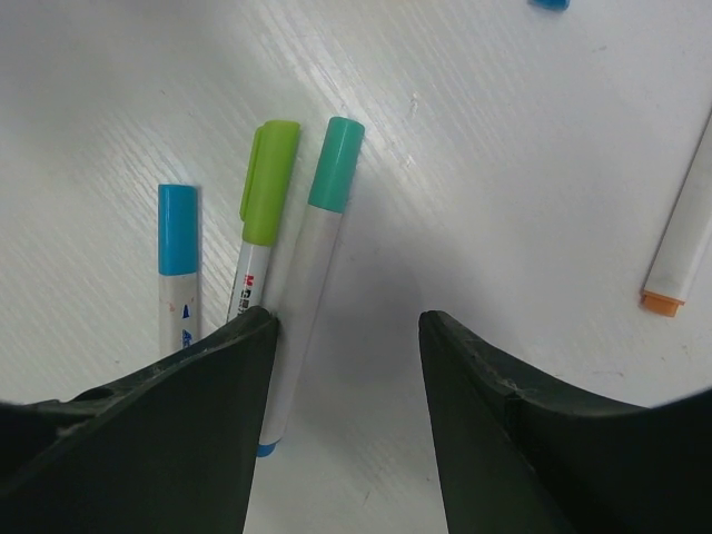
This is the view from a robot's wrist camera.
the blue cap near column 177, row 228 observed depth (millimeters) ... 146
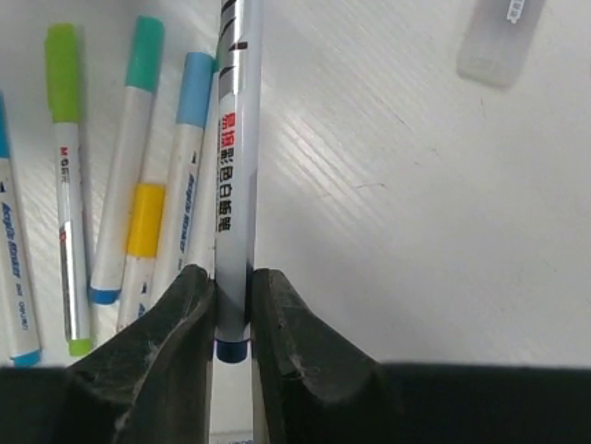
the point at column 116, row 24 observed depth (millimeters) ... 225
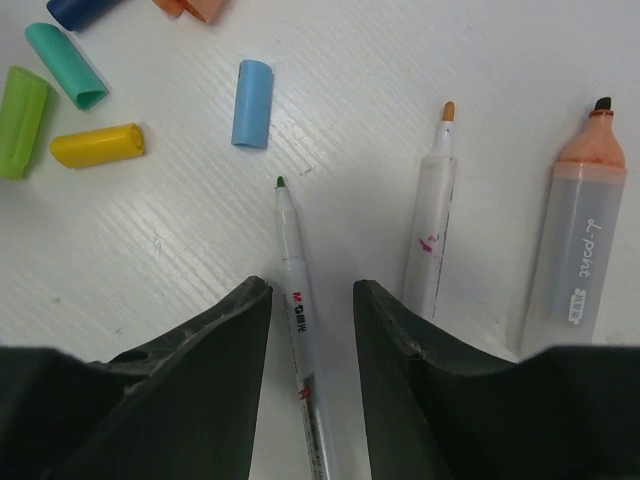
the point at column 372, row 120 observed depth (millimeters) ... 150
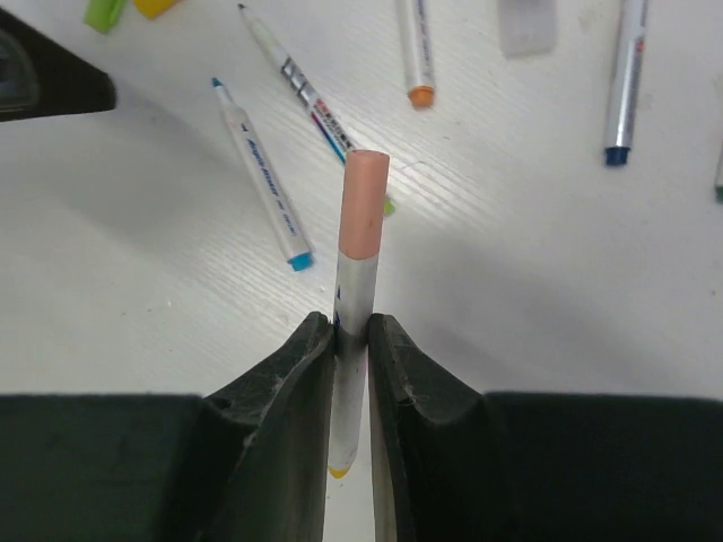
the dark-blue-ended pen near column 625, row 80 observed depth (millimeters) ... 197
